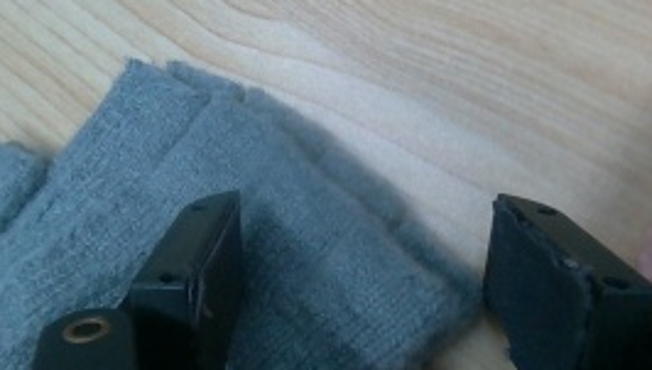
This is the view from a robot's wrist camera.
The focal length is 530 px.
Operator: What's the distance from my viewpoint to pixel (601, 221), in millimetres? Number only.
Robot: 111
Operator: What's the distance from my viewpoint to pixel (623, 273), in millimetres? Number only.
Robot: 69
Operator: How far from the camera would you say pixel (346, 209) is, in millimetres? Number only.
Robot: 95
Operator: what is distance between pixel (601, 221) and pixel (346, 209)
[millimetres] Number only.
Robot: 56
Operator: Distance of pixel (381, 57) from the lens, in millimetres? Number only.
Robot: 138
